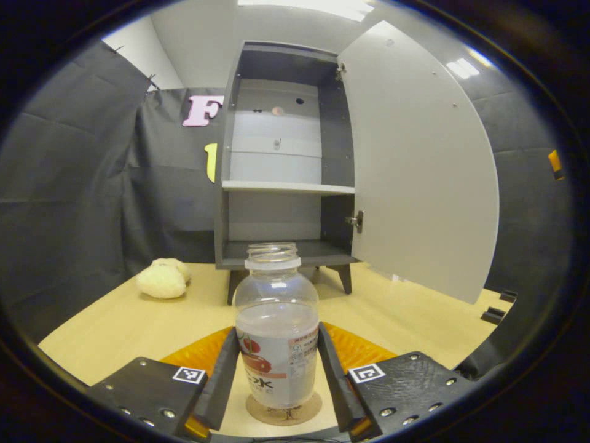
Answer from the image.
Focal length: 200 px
Depth-wise, which is further back, the bottle near column 277, row 344 or the table near column 124, row 320?
A. the bottle B. the table
B
Depth to pixel column 311, row 317, please.
A. 0.178 m B. 0.117 m
B
Measure the cabinet near column 284, row 154 to the table near column 124, row 320, straight line.
A. 1.409 m B. 0.817 m C. 0.473 m
B
